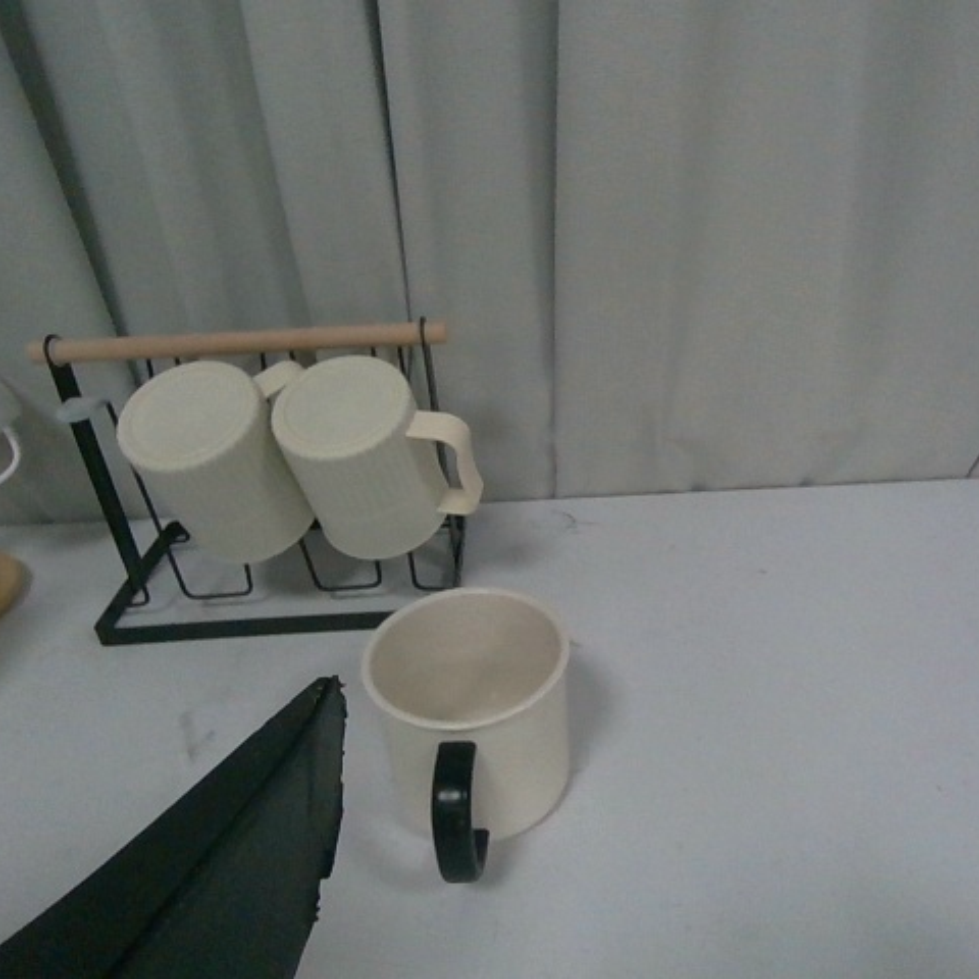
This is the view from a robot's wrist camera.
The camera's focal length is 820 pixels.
Let me know the length of the cup near (x=461, y=672).

0.120 metres

For this image, determine the depth of the cup near (x=461, y=672).

0.436 metres

What's the cup near (x=461, y=672)'s width?

0.083 metres

